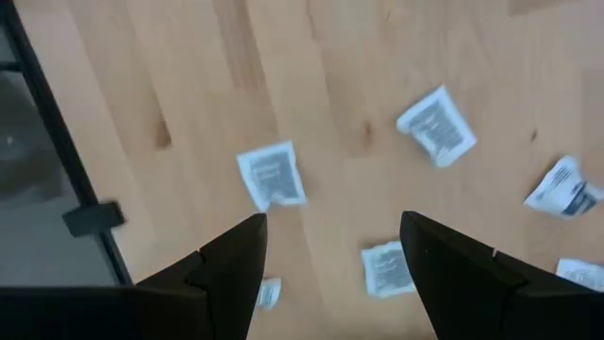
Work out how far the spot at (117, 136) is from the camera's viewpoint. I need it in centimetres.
26.4 cm
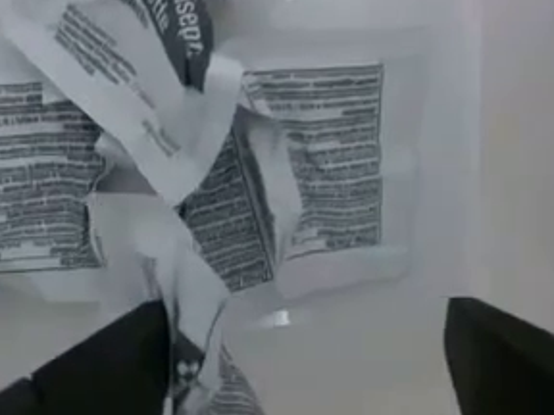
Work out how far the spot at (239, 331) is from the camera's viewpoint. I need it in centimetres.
14.9 cm
